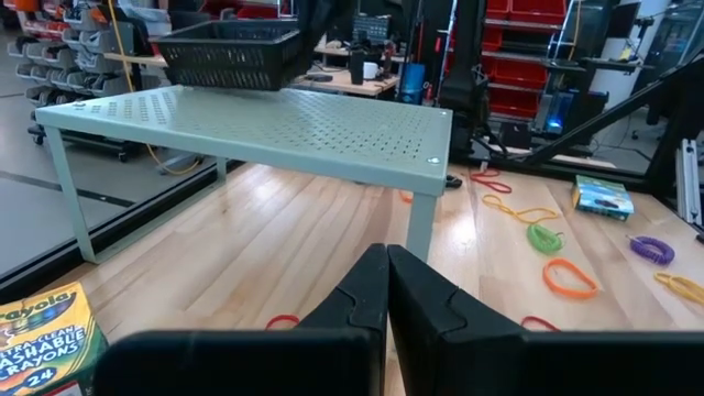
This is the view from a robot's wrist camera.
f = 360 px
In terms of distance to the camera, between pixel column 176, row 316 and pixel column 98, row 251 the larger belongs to pixel column 98, row 251.
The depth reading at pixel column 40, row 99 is 265.3 cm.
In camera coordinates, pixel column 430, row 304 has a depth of 6.8 cm.
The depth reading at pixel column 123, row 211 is 41.4 cm.
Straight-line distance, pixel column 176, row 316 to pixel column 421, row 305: 29.9 cm.
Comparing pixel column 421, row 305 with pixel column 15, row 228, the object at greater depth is pixel column 15, row 228.
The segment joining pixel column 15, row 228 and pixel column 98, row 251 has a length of 204.0 cm.
